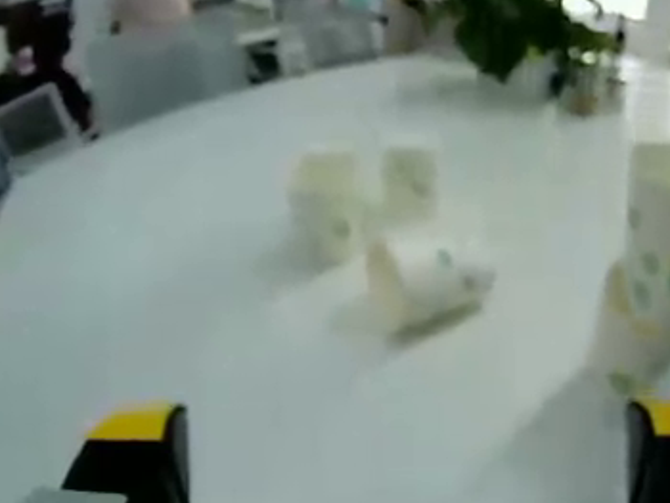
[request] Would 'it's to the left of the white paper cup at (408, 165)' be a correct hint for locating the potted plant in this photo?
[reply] no
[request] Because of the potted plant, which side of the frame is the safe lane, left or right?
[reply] left
